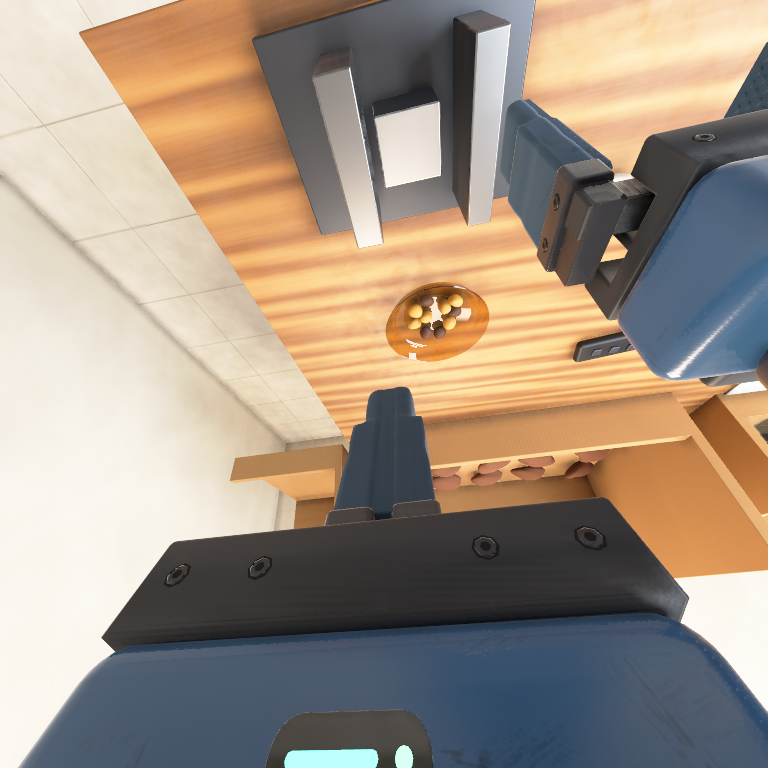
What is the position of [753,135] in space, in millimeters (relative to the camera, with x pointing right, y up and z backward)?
(85, 57, -70)

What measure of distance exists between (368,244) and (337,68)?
0.449 ft

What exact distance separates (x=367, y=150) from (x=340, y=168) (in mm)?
32

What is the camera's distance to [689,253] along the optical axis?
0.237 feet

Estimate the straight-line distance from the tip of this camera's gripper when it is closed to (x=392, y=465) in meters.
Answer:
0.058

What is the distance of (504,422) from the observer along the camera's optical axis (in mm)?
881

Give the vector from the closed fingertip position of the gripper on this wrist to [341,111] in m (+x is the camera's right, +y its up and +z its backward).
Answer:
(-0.039, 0.232, -0.091)

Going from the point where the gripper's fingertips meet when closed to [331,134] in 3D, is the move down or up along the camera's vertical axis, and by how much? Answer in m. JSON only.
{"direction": "up", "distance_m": 0.223}

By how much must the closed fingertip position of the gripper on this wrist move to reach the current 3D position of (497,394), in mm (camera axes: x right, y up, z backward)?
(295, -13, -655)

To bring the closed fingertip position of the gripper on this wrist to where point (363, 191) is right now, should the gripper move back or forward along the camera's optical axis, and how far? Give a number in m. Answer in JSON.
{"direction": "forward", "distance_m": 0.139}

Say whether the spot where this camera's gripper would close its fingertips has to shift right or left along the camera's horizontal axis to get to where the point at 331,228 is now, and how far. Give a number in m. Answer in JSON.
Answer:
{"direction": "left", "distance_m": 0.074}

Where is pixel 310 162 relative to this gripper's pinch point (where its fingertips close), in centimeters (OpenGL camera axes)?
(-8.7, 26.3, -19.0)

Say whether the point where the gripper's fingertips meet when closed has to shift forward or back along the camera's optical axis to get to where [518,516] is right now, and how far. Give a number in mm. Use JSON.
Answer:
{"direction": "back", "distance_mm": 94}

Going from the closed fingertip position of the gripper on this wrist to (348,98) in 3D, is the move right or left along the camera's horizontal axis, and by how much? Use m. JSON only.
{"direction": "left", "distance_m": 0.033}

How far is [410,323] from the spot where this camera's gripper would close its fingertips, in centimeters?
42.1

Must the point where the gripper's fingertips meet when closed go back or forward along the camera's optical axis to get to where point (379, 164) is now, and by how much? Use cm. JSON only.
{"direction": "forward", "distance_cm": 19.5}

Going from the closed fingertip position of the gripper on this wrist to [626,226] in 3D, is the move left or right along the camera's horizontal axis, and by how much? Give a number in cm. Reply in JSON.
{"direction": "right", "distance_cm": 6.6}

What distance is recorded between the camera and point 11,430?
34.99 inches

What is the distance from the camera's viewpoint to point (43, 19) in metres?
0.714

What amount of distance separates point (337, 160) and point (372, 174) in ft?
0.159
